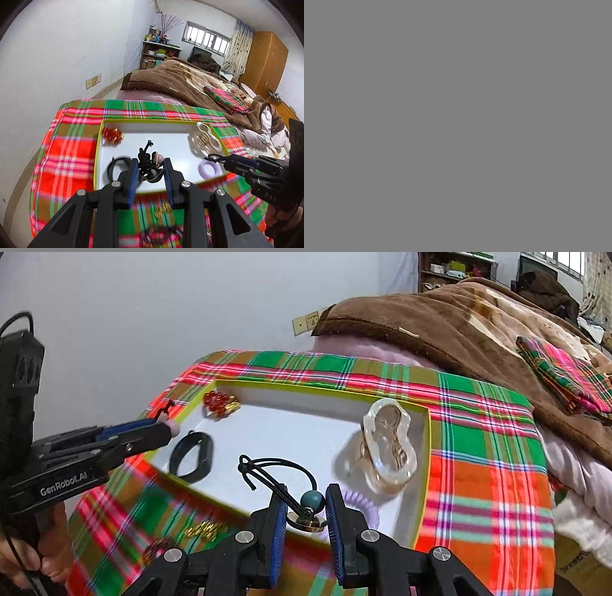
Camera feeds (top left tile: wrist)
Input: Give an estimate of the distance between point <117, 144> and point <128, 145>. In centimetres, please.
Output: approx. 2.3 cm
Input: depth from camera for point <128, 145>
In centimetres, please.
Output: approx. 23.6 cm
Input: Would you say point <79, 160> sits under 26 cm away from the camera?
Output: yes
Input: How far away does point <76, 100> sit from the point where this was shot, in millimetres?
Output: approx. 310 mm
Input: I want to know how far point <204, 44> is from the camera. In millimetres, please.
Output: approx. 1799 mm
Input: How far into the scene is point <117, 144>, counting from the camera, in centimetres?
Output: approx. 23.2 cm
